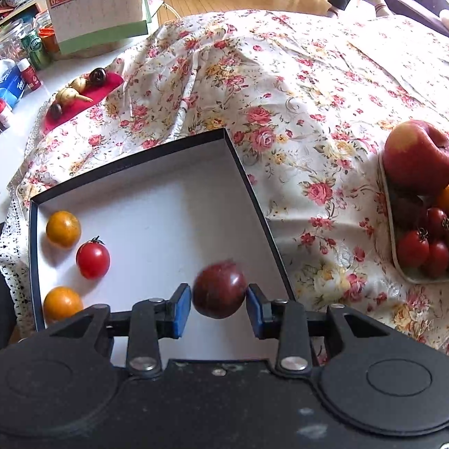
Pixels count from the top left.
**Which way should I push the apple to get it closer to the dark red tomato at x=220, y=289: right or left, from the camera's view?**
left

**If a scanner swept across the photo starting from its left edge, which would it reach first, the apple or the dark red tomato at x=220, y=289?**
the dark red tomato

